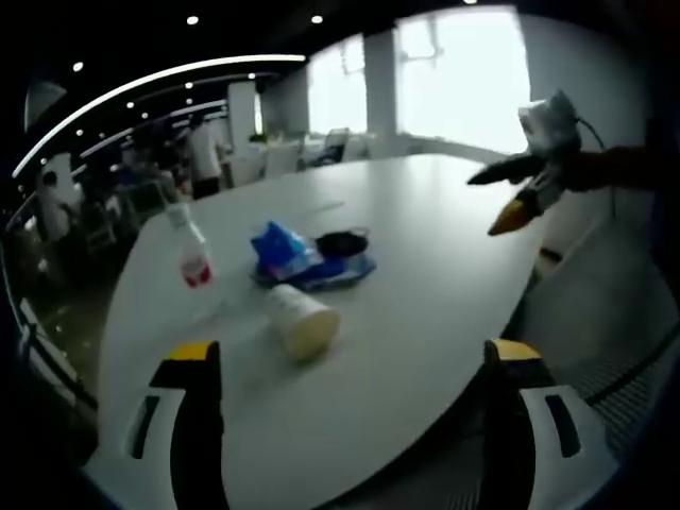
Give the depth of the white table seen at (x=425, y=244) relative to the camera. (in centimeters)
Depth: 46.9 centimeters.
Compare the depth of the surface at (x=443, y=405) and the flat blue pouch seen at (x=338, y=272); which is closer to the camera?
The surface at (x=443, y=405) is closer to the camera.
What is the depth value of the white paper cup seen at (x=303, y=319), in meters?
Looks like 0.224 meters.
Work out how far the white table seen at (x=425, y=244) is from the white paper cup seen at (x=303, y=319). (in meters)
I get 0.334 meters.
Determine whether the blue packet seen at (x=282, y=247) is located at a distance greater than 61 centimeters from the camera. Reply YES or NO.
NO
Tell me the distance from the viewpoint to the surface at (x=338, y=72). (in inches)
That's 116.9 inches.
